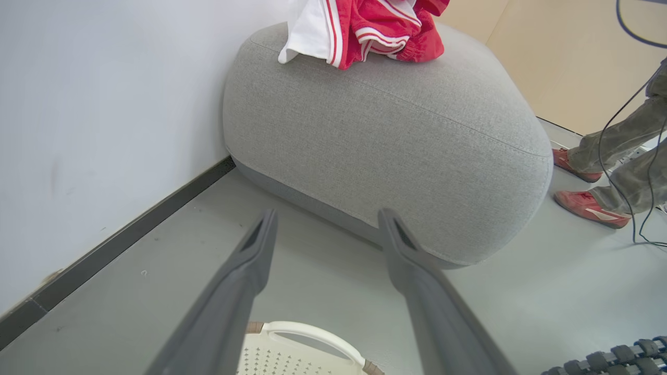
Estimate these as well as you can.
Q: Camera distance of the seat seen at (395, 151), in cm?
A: 37 centimetres
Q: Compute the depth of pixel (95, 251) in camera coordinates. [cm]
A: 37 centimetres
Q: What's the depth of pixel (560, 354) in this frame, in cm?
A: 48 centimetres
